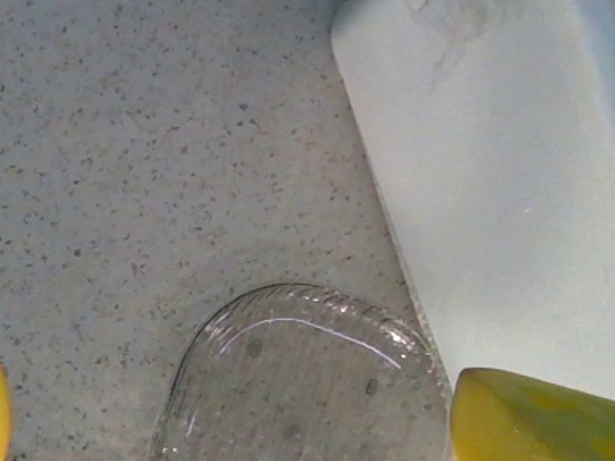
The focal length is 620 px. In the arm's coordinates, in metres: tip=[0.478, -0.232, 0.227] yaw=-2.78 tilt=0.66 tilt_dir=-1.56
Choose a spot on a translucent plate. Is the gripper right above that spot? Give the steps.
Translucent plate: at (300, 442)
Where the gripper would land: (118, 304)
Offset right in the image ≈ 0.092 m
Offset up in the image ≈ -0.069 m
Image right, in the arm's axes = (cos(yaw), sin(yaw)) = (cos(-2.78), sin(-2.78)) = (-0.935, -0.354)
Image up, in the arm's axes = (-sin(yaw), cos(yaw)) = (0.354, -0.935)
Move = offset right * image right + offset up * image up = 0.092 * (-0.935, -0.354) + (-0.069) * (0.354, -0.935) = (-0.110, 0.032) m
Target = tip + move = (0.478, -0.232) + (-0.110, 0.032) = (0.368, -0.200) m
Distance to move = sqrt((-0.110)^2 + 0.032^2) = 0.115 m
Lined up (within 0.02 m)? 0.115 >= 0.02, so no
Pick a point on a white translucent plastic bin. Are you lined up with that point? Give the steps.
White translucent plastic bin: at (549, 254)
Where the gripper would land: (118, 304)
Offset right in the image ≈ 0.134 m
Offset up in the image ≈ 0.023 m
Image right, in the arm's axes = (cos(yaw), sin(yaw)) = (cos(-2.78), sin(-2.78)) = (-0.935, -0.354)
Image up, in the arm's axes = (-sin(yaw), cos(yaw)) = (0.354, -0.935)
Move = offset right * image right + offset up * image up = 0.134 * (-0.935, -0.354) + 0.023 * (0.354, -0.935) = (-0.117, -0.069) m
Target = tip + move = (0.478, -0.232) + (-0.117, -0.069) = (0.361, -0.301) m
Distance to move = sqrt((-0.117)^2 + (-0.069)^2) = 0.136 m
Lined up (within 0.02 m)? 0.136 >= 0.02, so no
